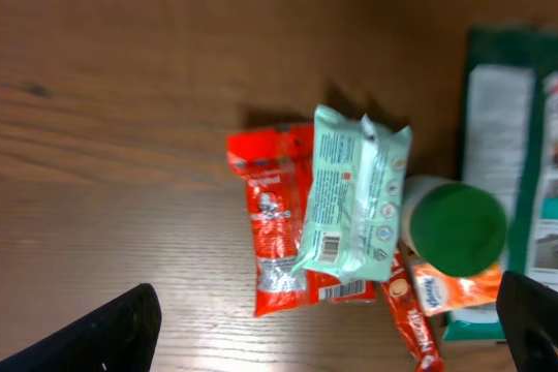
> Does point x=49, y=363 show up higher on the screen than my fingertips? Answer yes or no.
no
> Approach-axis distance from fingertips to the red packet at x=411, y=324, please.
0.166m
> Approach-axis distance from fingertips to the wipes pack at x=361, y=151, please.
0.174m
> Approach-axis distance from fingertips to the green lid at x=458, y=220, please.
0.130m
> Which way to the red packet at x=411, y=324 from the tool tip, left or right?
right
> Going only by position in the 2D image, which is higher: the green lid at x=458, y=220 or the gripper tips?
the green lid at x=458, y=220
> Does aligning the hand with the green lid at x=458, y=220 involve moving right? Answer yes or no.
yes
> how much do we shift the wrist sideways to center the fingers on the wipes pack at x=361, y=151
right by 0.030m
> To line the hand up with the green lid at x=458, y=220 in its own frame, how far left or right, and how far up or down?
right by 0.095m and down by 0.048m
